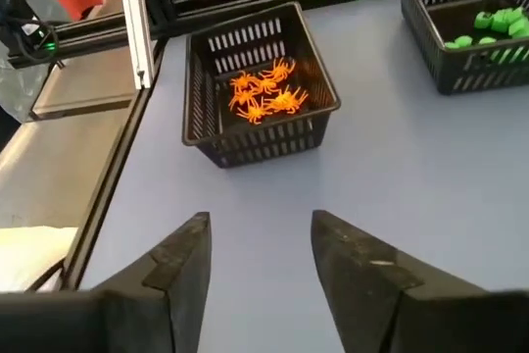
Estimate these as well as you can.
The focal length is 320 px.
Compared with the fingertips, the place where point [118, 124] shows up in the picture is higher.
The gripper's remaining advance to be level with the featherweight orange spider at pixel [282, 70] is 9.3 in.
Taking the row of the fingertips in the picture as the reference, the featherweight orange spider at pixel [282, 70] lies above it.
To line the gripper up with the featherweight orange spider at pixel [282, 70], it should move 1.7 in to the right and 1.7 in up.
